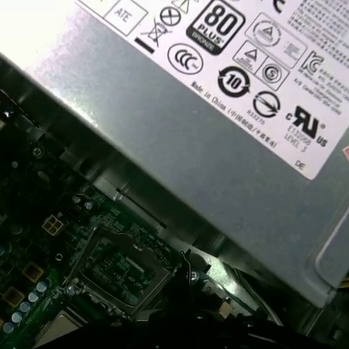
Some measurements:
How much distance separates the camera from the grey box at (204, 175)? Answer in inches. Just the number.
2.3
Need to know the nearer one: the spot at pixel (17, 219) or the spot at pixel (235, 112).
spot at pixel (235, 112)
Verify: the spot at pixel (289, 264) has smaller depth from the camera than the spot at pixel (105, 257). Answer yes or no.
Yes
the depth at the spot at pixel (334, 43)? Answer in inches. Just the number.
2.6
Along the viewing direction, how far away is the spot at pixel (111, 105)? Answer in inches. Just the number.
2.3
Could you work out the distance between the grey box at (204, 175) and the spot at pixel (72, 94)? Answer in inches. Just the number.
1.2
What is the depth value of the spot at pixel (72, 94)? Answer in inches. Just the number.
2.2
